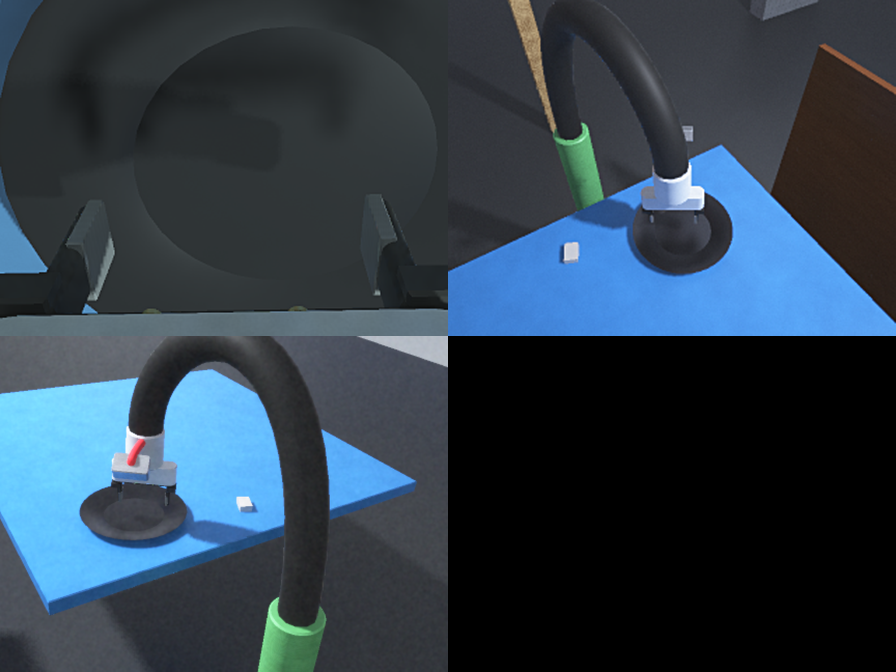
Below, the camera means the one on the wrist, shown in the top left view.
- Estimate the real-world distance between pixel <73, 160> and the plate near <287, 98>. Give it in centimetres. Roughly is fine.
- Approximately 8 cm.
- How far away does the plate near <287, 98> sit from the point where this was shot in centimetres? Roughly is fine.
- Approximately 17 cm.
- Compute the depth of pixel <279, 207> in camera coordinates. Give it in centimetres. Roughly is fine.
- Approximately 20 cm.
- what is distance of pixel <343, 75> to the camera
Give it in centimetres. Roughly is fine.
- Approximately 17 cm.
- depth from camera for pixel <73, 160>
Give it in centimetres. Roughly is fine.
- Approximately 18 cm.
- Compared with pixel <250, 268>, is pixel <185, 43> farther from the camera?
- Nope.
